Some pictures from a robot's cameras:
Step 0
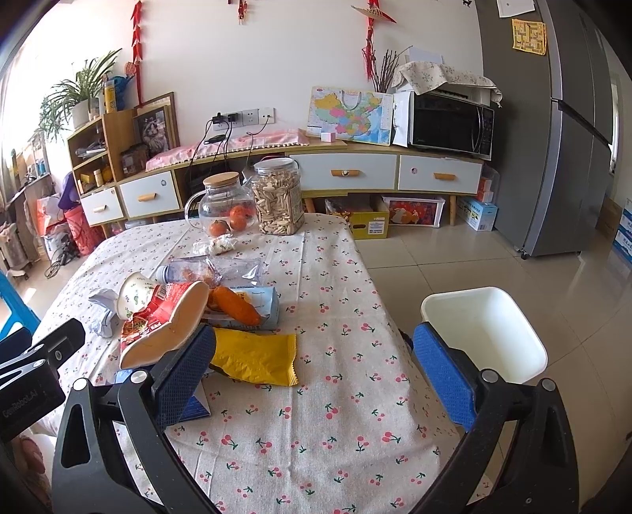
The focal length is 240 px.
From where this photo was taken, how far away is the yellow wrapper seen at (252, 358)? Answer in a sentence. The distance from the camera to the yellow wrapper seen at (252, 358) comes out to 24.3 cm.
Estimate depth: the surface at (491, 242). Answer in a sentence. The surface at (491, 242) is at a depth of 105.1 cm.
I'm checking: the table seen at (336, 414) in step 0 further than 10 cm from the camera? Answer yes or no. Yes
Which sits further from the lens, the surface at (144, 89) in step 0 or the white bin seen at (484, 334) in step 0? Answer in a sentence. Ranking the white bin seen at (484, 334) in step 0 and the surface at (144, 89) in step 0 by depth, the farther comes out as the surface at (144, 89) in step 0.
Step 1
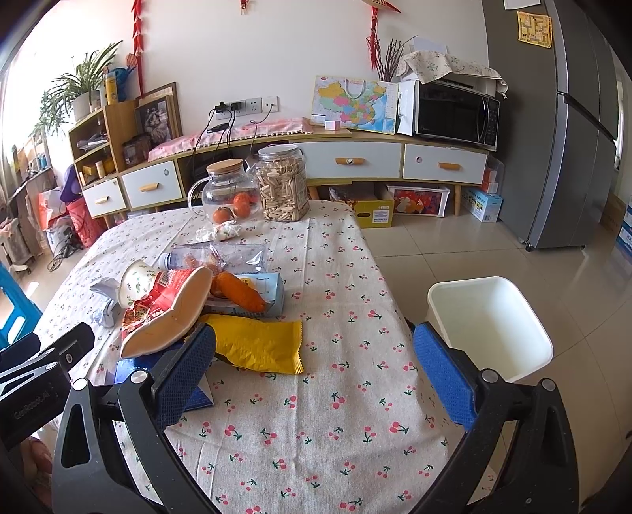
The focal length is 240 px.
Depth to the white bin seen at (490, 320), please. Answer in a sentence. By my estimate, the white bin seen at (490, 320) is 43.5 cm from the camera.
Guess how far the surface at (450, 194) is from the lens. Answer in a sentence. The range from the camera to the surface at (450, 194) is 113.6 cm.
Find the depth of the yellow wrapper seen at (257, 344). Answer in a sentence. The yellow wrapper seen at (257, 344) lies at roughly 24.1 cm from the camera.
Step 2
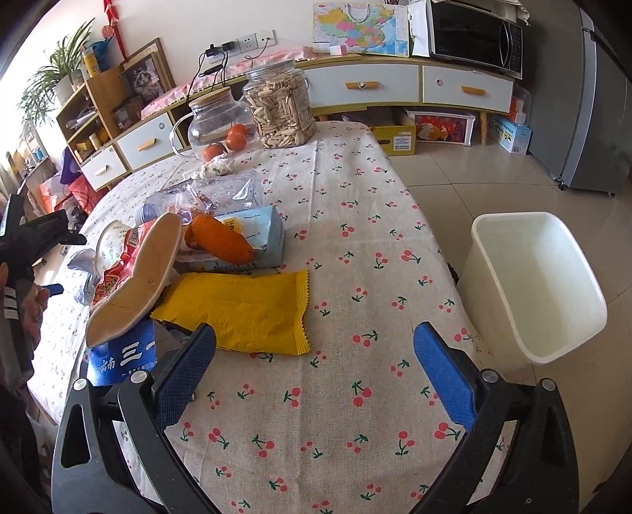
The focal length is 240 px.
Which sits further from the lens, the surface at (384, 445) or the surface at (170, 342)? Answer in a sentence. Between the surface at (170, 342) and the surface at (384, 445), the one lying at greater depth is the surface at (170, 342).
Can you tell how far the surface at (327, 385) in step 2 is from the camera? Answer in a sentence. The distance from the camera to the surface at (327, 385) in step 2 comes out to 15.0 cm.
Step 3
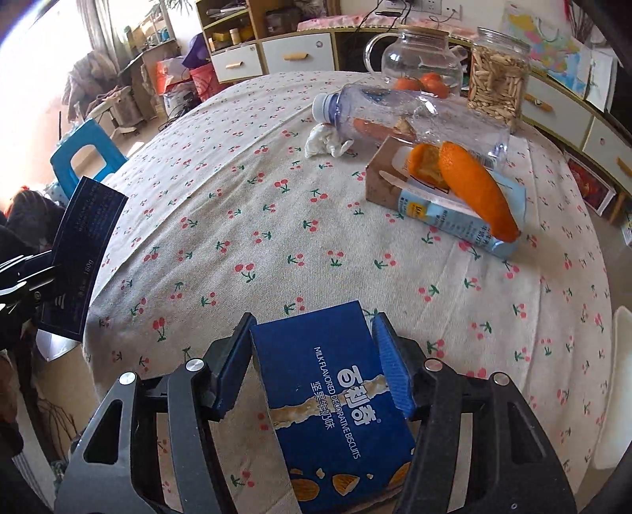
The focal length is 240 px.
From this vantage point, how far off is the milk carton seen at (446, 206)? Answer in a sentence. The milk carton seen at (446, 206) appears at a camera distance of 14.1 cm.
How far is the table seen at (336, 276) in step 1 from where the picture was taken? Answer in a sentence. The table seen at (336, 276) in step 1 appears at a camera distance of 36.4 cm.
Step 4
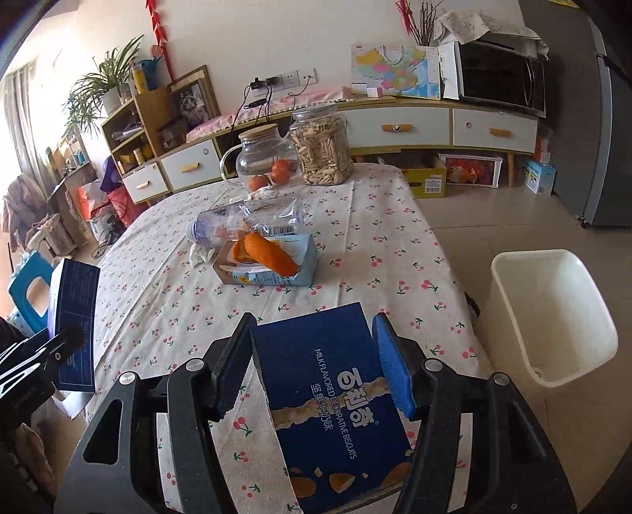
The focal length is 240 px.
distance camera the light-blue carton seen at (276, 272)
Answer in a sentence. The light-blue carton seen at (276, 272) sits 24.4 cm from the camera.
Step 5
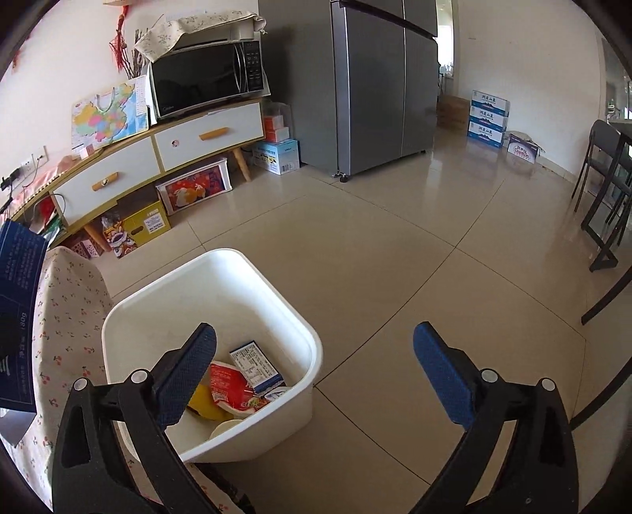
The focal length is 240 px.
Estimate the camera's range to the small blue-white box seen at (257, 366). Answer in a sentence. The image puts the small blue-white box seen at (257, 366) at a depth of 38.1 cm.
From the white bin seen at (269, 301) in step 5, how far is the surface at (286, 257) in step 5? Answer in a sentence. From the white bin seen at (269, 301) in step 5 to the surface at (286, 257) in step 5 it is 44.0 cm.
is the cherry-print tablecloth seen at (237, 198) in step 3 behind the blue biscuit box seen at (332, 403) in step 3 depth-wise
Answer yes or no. Yes
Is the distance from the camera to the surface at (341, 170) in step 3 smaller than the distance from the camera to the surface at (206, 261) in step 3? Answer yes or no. No
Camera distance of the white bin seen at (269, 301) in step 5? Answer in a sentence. The distance between the lens and the white bin seen at (269, 301) in step 5 is 25.8 cm.
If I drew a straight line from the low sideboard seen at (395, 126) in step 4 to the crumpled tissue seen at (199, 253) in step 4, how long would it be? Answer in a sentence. The low sideboard seen at (395, 126) in step 4 and the crumpled tissue seen at (199, 253) in step 4 sit about 86.8 cm from each other.
